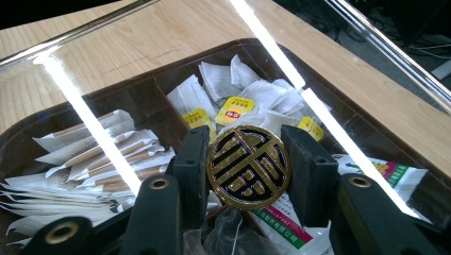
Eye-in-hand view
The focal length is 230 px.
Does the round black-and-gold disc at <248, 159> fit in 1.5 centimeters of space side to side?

Nope.

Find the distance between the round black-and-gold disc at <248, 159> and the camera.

3.5 inches.

